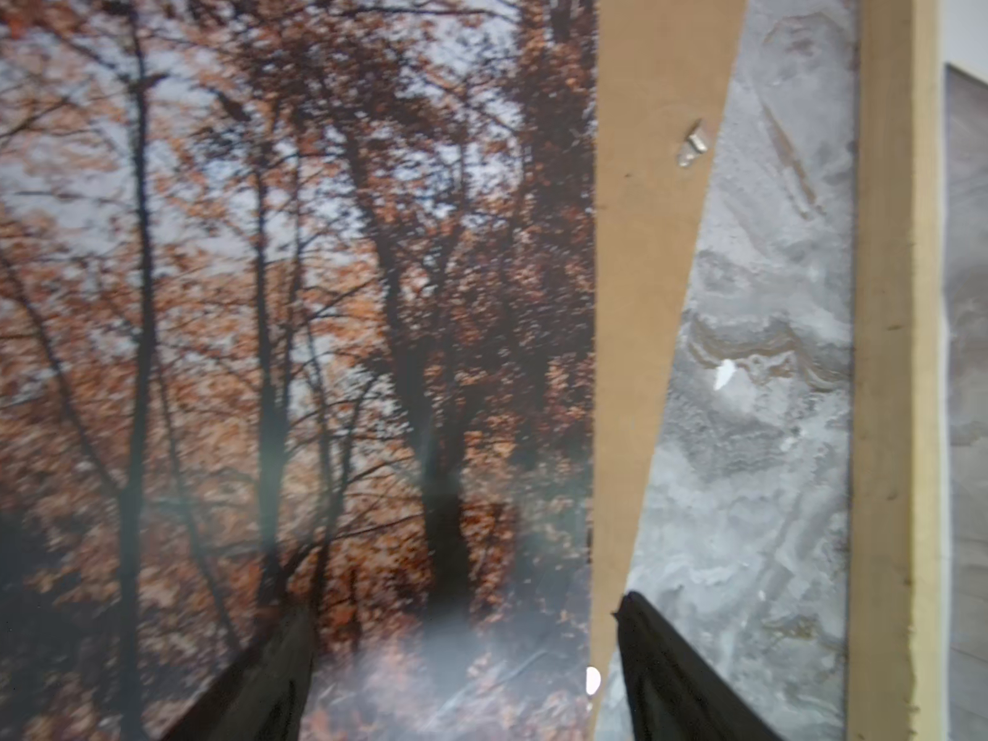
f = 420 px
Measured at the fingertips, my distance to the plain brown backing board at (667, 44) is 0.200 m.
